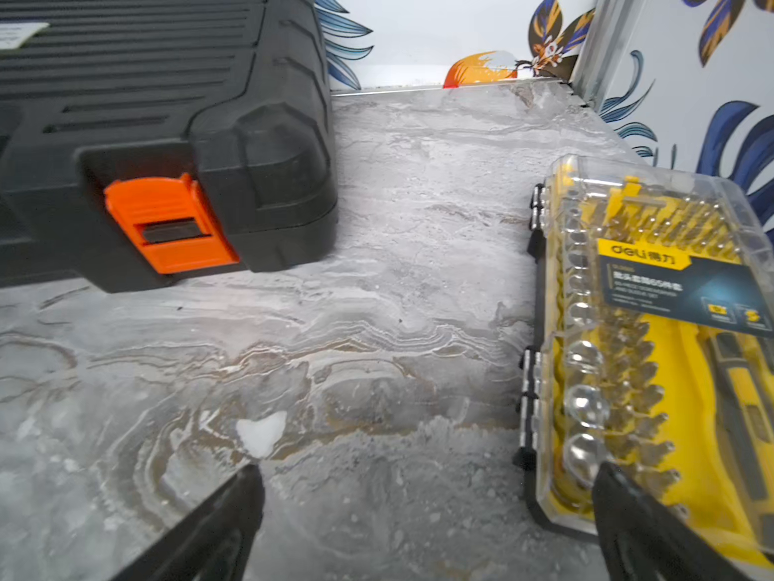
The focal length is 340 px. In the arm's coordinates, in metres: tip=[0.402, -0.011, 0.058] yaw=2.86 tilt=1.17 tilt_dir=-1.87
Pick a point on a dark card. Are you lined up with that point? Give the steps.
Dark card: at (687, 295)
Spot straight below the gripper: (429, 520)
Error right in the picture ≈ 0.126 m
Error up in the picture ≈ 0.084 m
Picture right, in the arm's axes = (cos(yaw), sin(yaw)) = (cos(2.86), sin(2.86)) = (-0.961, 0.278)
Picture up, in the arm's axes = (-sin(yaw), cos(yaw)) = (-0.278, -0.961)
Move = error right * picture right + error up * picture up = 0.126 * (-0.961, 0.278) + 0.084 * (-0.278, -0.961) = (-0.144, -0.046) m
Goal = tip + move = (0.402, -0.011) + (-0.144, -0.046) = (0.258, -0.057) m
Length of the move = sqrt((-0.144)^2 + (-0.046)^2) = 0.151 m
Lined up (within 0.02 m)? 0.151 >= 0.02, so no
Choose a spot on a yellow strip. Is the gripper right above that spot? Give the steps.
Yellow strip: at (641, 253)
Spot straight below the gripper: (429, 520)
Error right in the picture ≈ 0.112 m
Error up in the picture ≈ 0.110 m
Picture right, in the arm's axes = (cos(yaw), sin(yaw)) = (cos(2.86), sin(2.86)) = (-0.961, 0.278)
Picture up, in the arm's axes = (-sin(yaw), cos(yaw)) = (-0.278, -0.961)
Move = error right * picture right + error up * picture up = 0.112 * (-0.961, 0.278) + 0.110 * (-0.278, -0.961) = (-0.138, -0.075) m
Goal = tip + move = (0.402, -0.011) + (-0.138, -0.075) = (0.264, -0.086) m
Length of the move = sqrt((-0.138)^2 + (-0.075)^2) = 0.157 m
Lined up (within 0.02 m)? 0.157 >= 0.02, so no
